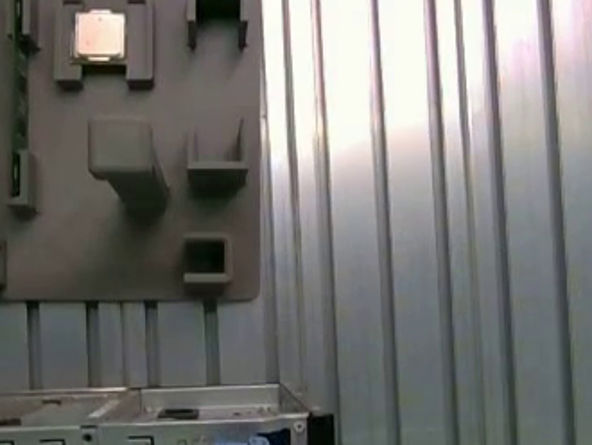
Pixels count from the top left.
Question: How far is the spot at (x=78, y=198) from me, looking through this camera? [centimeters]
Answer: around 46.1 cm

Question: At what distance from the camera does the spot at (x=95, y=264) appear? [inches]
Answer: around 18.0 in

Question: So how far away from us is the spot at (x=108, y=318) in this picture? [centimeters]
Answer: around 46.0 cm

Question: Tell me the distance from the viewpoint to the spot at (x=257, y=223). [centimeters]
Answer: around 47.4 cm

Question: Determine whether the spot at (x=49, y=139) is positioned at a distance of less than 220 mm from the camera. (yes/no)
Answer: no

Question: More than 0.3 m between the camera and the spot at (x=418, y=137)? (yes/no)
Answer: yes

